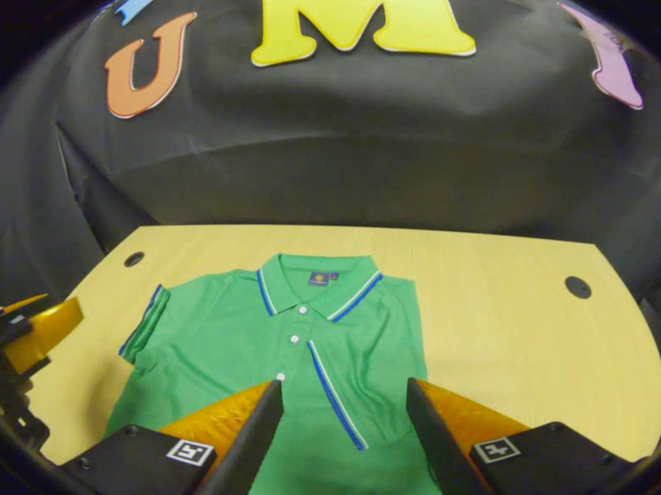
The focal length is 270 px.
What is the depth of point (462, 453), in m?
0.068
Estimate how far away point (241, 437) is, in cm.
8.3
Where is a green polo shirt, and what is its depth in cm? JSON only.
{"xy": [307, 322], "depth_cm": 32.2}
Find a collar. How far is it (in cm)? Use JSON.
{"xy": [333, 302], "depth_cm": 34.5}
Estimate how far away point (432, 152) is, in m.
0.372
